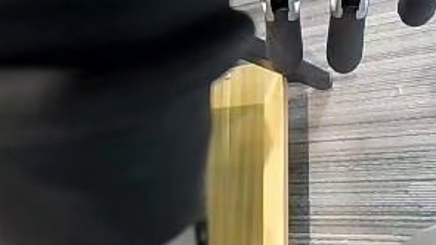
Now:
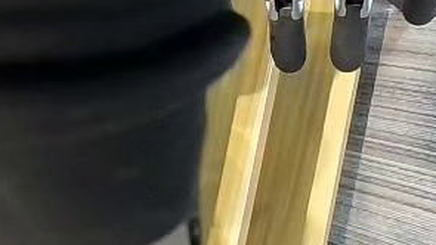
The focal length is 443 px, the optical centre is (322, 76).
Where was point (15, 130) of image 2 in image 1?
on the gripper
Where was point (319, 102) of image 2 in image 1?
[255, 193]
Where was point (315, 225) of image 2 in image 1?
out of view
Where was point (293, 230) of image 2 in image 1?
out of view
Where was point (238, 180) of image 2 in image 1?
out of view
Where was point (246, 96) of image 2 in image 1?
hidden
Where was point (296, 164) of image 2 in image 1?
out of view
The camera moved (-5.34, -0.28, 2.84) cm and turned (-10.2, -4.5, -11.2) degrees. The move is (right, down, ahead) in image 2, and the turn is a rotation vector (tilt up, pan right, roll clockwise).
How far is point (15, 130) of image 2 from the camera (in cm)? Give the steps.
Same point in image 1: it moves with the camera, so can't triangulate
Estimated depth ≈ 4.4 cm
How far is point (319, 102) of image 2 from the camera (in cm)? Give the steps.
Same point in image 1: (255, 193)
Lens distortion: small
Corrected for the turn = (255, 193) rotated by (10.2, 4.5, 11.2) degrees = (278, 100)
Shift in x = 278 − 319 = -41 px
Pixels from centre = 278 − 322 = -44 px
Depth = (focal length × move right − pixels from centre × move ahead) / shift = (443 × (-5.34) − (-44) × 2.84) / (-41) = (-2365.62 − (-124.96)) / (-41) = -2240.66 / (-41) = 54.7 cm
